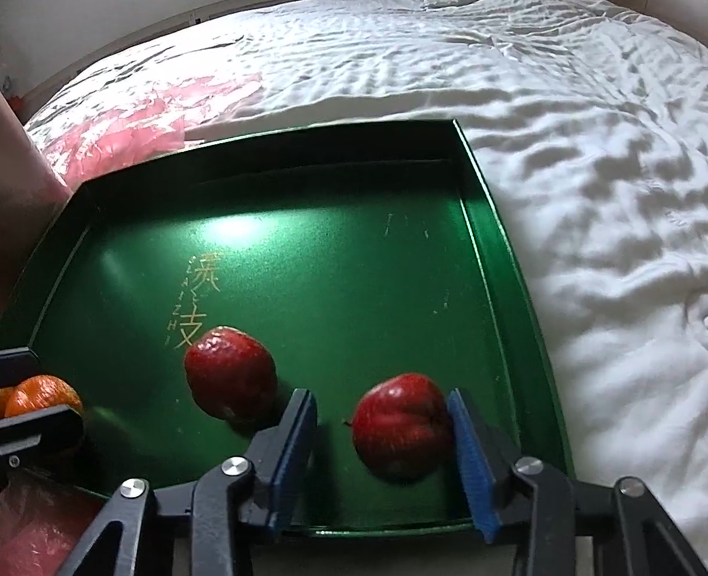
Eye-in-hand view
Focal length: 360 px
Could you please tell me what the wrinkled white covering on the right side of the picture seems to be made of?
Fabric, like a bedsheet
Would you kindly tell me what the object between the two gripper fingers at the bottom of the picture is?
It is a round red fruit that looks like an apple.
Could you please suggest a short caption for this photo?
Gripper reaching for fruit in a green tray
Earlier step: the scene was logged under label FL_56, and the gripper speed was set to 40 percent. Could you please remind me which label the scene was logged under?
FL_56
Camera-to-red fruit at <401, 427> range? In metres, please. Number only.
0.100
